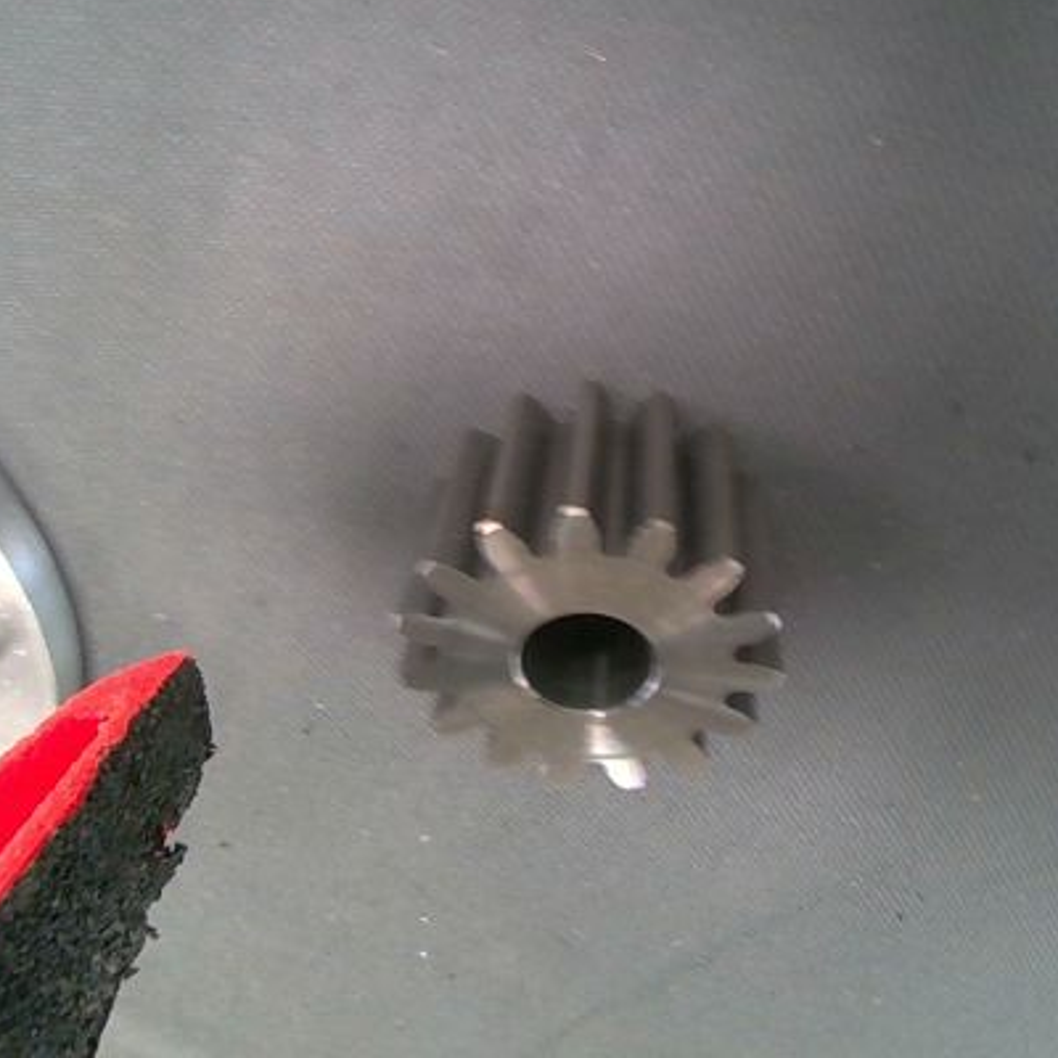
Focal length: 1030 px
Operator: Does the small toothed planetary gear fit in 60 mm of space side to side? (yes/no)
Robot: Yes.
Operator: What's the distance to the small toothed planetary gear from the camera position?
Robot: About 103 mm.
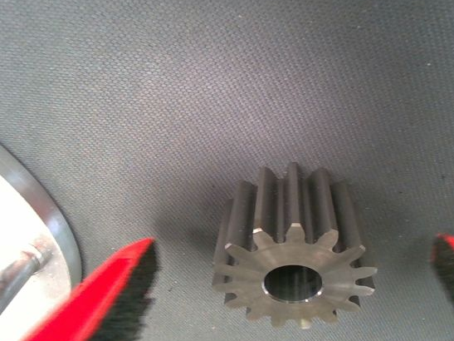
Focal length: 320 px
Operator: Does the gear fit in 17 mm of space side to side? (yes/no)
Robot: No.
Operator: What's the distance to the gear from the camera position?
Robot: About 78 mm.
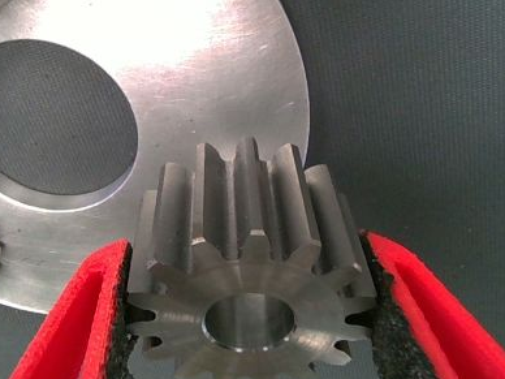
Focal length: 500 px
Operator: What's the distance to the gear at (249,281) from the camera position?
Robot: About 79 mm.
